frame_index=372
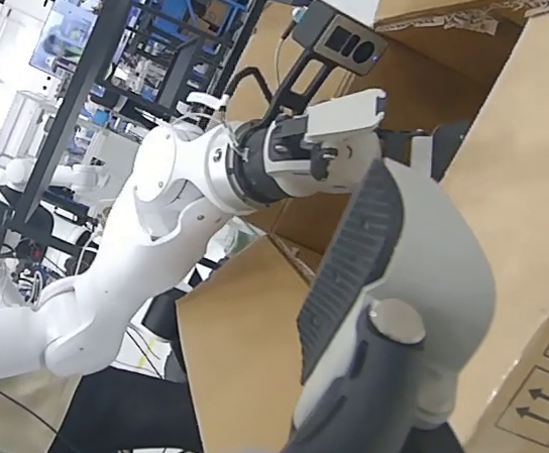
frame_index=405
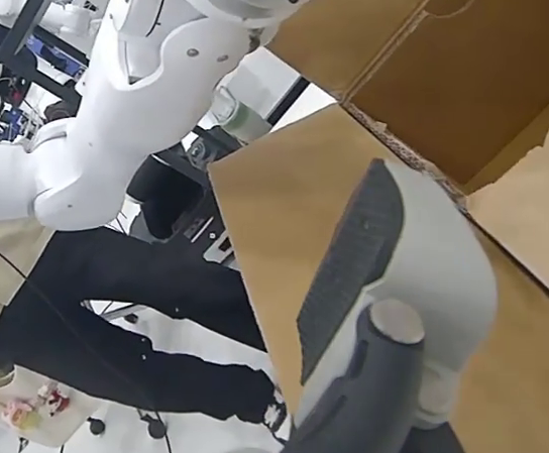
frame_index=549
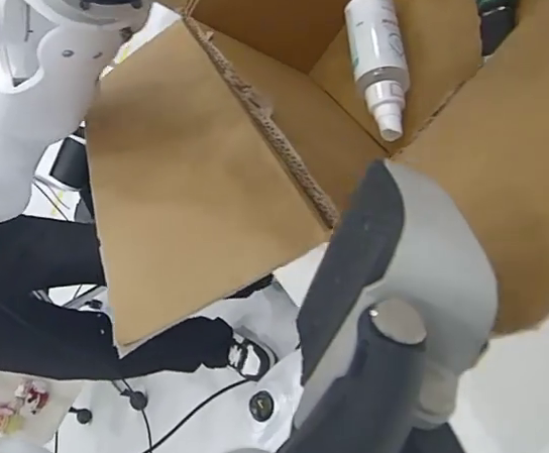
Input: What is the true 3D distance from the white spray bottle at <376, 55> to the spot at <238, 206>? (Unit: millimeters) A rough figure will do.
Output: Roughly 215mm.
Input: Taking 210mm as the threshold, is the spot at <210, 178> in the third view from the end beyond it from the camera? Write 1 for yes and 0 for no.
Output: 1
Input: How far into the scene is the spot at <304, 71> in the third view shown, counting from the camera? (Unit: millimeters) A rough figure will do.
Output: Roughly 515mm.
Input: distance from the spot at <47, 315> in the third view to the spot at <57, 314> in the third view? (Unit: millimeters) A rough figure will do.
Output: It comes to 24mm.
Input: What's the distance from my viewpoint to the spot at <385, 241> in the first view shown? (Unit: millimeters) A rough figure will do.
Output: Roughly 92mm.
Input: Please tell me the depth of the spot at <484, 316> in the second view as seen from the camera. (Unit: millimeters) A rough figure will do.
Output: Roughly 92mm.
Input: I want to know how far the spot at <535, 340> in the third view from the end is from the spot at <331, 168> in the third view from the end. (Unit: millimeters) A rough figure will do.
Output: About 149mm, straight-line.
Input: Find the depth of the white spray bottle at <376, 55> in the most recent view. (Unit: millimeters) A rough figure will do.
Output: Estimated at 412mm.
